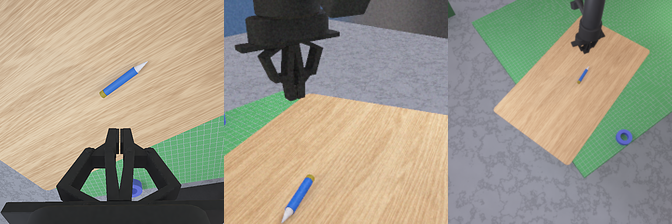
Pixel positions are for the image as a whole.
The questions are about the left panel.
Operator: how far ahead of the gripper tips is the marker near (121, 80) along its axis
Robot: The forward offset of the marker near (121, 80) from the gripper's fingertips along the gripper's axis is 14.7 cm.
